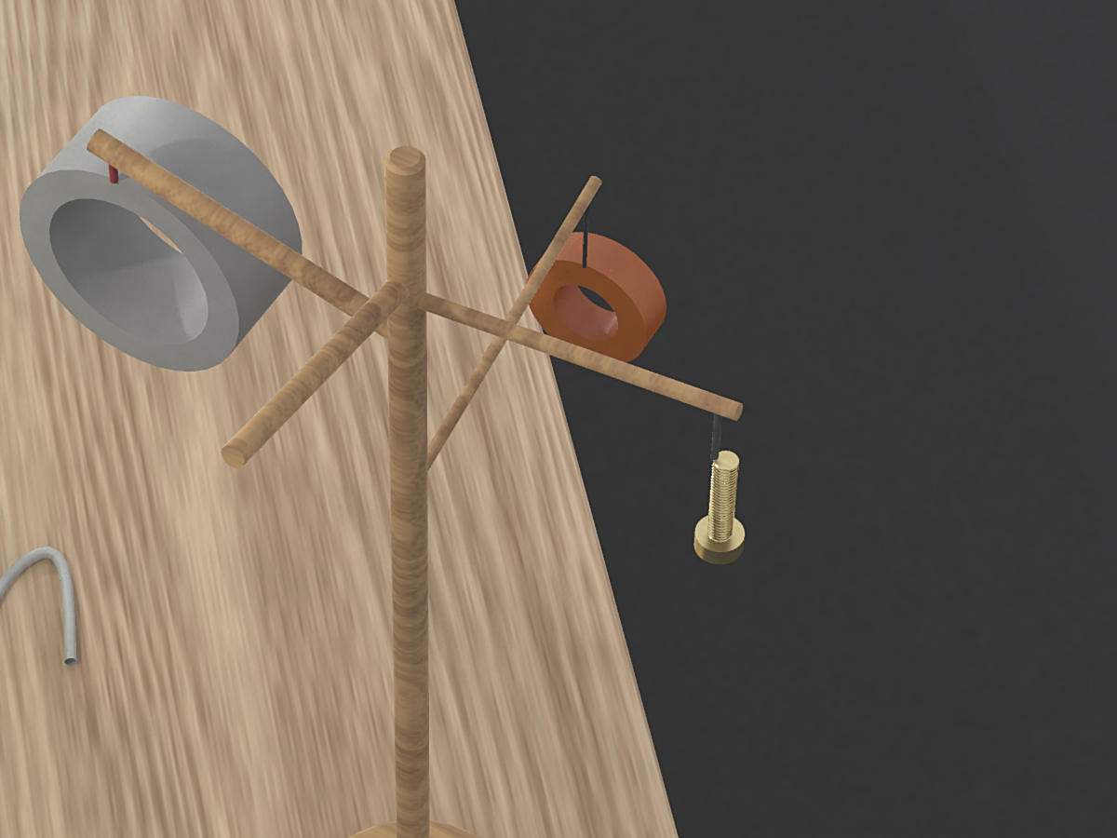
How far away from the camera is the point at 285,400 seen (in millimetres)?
1354

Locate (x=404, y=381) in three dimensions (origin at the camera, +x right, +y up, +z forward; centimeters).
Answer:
(-6.0, 1.5, 145.6)

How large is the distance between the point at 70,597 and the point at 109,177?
1.472ft

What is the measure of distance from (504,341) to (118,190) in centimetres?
17.7

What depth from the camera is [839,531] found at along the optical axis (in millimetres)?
2906

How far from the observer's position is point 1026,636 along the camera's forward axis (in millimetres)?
2843

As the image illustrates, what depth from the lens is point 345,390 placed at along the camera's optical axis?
6.486 ft

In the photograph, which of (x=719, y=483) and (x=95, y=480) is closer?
(x=719, y=483)

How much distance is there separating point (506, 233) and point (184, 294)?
20.39 inches

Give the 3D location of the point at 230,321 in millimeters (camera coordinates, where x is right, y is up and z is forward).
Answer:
(-131, 39, 1498)

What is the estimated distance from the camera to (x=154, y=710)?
1839 millimetres

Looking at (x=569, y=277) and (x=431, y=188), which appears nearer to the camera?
(x=569, y=277)

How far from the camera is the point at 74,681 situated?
6.067 ft

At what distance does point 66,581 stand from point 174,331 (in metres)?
0.375

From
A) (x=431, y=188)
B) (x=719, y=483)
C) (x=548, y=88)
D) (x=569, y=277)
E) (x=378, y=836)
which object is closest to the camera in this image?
(x=719, y=483)

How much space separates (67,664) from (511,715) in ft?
0.726

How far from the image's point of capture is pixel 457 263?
2038 mm

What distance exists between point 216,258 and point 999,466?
1.557m

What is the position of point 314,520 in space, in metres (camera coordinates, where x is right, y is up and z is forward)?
(-0.125, -0.052, 1.919)

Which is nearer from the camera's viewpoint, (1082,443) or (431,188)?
(431,188)

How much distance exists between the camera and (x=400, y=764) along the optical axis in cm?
165.3

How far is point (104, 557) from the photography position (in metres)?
1.900

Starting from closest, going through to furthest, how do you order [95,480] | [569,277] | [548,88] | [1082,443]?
[569,277] → [95,480] → [1082,443] → [548,88]
